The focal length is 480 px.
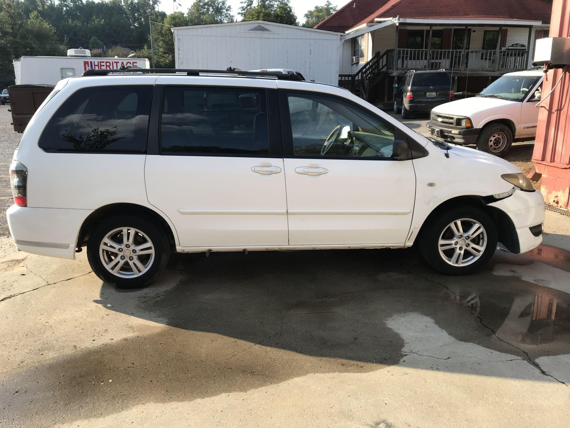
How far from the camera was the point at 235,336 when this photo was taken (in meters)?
3.77

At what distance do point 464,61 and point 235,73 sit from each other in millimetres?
25153

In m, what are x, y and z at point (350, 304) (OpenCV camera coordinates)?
(0.59, 0.80, 4.27)

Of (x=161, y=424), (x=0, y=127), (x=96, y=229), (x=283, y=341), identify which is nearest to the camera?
(x=161, y=424)

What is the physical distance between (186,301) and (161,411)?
154 cm

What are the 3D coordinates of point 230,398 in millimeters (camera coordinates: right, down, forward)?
(-345, 1154, 3002)

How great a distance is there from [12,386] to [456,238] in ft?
12.8

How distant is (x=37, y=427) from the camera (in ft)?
9.07

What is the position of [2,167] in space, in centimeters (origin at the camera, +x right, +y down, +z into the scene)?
(-628, -104, 1065)

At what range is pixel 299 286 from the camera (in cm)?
469

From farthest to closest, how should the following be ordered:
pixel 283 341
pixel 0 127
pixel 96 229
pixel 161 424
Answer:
pixel 0 127
pixel 96 229
pixel 283 341
pixel 161 424

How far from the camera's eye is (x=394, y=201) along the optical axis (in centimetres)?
446

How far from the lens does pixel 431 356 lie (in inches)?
135

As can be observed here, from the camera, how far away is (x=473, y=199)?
473cm

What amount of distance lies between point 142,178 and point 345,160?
5.96ft

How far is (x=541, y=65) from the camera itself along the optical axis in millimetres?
6910

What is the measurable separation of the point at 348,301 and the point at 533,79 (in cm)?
916

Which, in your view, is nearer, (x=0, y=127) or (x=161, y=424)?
(x=161, y=424)

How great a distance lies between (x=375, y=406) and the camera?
9.52 ft

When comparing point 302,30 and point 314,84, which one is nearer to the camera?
point 314,84

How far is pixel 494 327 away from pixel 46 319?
371 centimetres

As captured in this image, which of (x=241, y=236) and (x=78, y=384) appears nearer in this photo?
(x=78, y=384)

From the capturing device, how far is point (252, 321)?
13.1ft
